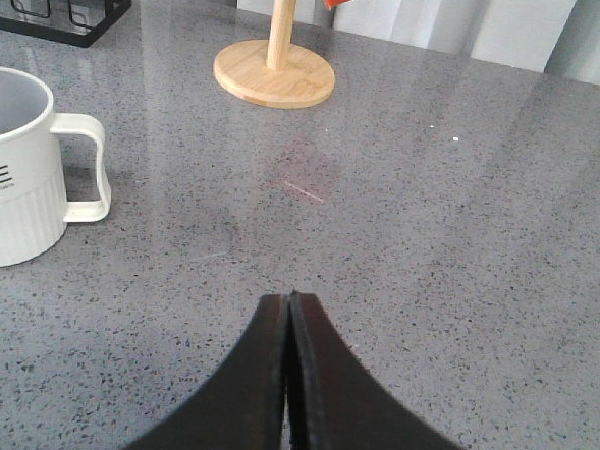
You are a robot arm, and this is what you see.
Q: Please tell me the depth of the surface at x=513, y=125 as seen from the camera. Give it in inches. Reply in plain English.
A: The estimated depth of the surface at x=513, y=125 from the camera is 22.1 in.
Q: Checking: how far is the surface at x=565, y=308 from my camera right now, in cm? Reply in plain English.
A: The surface at x=565, y=308 appears at a camera distance of 37.4 cm.
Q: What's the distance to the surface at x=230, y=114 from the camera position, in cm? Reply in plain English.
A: The range from the camera to the surface at x=230, y=114 is 48.3 cm.
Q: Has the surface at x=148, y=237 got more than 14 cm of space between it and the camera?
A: yes
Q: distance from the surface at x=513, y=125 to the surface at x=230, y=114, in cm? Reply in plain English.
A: Measured in 3D, the distance from the surface at x=513, y=125 to the surface at x=230, y=114 is 31.3 cm.
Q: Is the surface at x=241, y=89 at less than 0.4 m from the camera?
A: no
